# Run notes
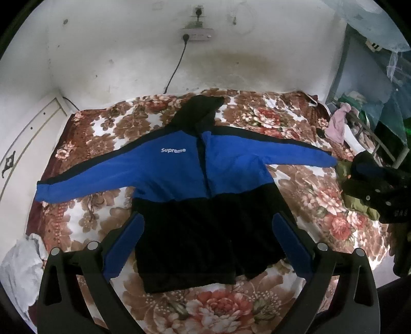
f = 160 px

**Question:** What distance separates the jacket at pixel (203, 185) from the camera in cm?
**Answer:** Roughly 52.7 cm from the viewpoint.

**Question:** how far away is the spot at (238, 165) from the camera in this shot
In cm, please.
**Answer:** Approximately 59.1 cm.

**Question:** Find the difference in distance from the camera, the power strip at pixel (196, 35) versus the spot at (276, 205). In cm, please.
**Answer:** Depth difference is 15.2 cm.

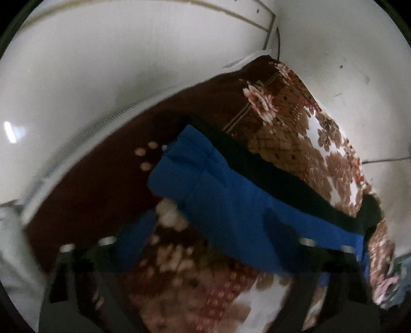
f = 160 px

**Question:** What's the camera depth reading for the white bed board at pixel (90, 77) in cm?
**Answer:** 12.6 cm or so.

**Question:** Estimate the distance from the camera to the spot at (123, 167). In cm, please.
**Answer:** The camera is 16.4 cm from the spot at (123, 167).

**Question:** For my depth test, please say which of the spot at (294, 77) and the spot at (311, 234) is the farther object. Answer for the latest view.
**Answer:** The farther one is the spot at (294, 77).

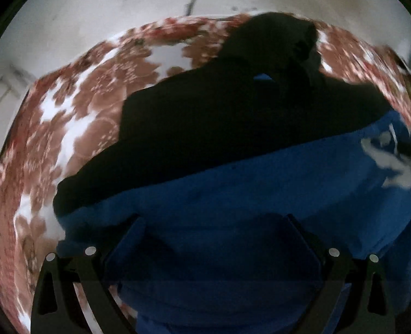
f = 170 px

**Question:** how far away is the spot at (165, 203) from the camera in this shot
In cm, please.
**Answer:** That's 12.2 cm.

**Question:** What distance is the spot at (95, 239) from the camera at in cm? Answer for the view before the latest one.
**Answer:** Maybe 12.2 cm.

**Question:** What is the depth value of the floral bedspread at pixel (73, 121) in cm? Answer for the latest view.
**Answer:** About 23.1 cm from the camera.

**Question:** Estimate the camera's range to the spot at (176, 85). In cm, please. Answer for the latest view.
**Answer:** It's roughly 17.0 cm from the lens.

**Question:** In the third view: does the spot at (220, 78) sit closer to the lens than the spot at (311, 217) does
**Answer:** no

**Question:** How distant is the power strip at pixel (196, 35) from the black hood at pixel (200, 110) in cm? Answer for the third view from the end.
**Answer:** I'd say 45.3 cm.

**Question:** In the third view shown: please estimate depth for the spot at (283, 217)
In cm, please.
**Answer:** I'd estimate 11.2 cm.

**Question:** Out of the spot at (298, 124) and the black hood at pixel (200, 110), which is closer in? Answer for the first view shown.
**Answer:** It looks like the black hood at pixel (200, 110) is nearer.

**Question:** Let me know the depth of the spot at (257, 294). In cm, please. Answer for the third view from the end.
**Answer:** It's roughly 30.4 cm from the lens.

